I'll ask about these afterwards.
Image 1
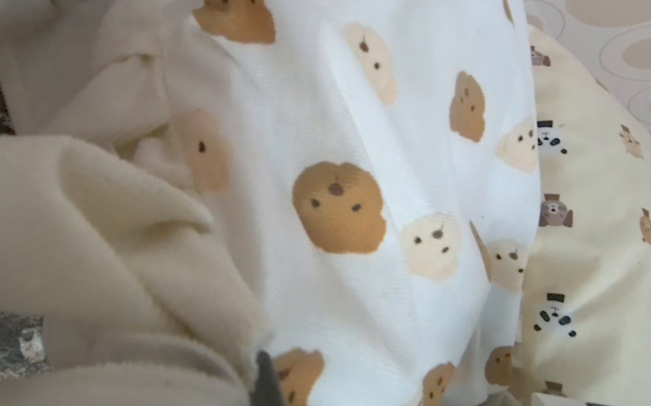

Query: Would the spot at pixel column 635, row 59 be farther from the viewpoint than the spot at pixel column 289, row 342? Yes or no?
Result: Yes
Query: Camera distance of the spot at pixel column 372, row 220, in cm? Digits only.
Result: 15.7
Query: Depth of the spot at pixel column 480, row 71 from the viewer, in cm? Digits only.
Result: 23.1
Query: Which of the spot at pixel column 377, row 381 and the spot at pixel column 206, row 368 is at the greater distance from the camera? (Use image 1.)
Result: spot at pixel column 377, row 381
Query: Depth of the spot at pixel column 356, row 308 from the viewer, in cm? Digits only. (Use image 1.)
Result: 15.6
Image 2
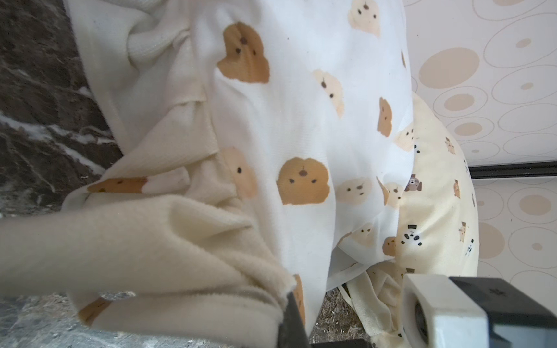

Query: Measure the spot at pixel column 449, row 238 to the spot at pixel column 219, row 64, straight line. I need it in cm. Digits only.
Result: 40.0
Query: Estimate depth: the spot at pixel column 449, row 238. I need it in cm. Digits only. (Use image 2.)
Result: 34.3
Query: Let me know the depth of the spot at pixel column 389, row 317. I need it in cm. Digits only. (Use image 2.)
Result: 27.4
